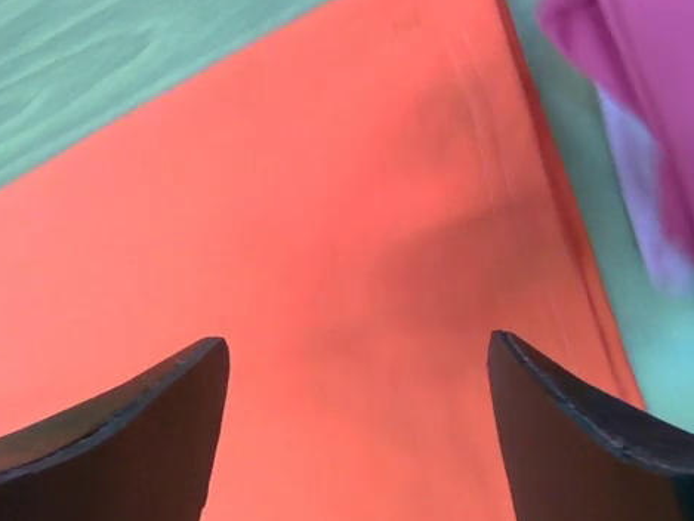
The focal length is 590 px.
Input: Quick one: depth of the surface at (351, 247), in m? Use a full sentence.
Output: From the viewpoint of this photo, the surface at (351, 247) is 0.222 m away.
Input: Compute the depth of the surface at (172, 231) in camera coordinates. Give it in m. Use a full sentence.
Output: The distance between the lens and the surface at (172, 231) is 0.249 m.
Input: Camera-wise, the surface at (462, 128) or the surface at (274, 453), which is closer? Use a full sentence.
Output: Comparing the surface at (462, 128) and the surface at (274, 453), the smaller distance from the camera belongs to the surface at (462, 128).
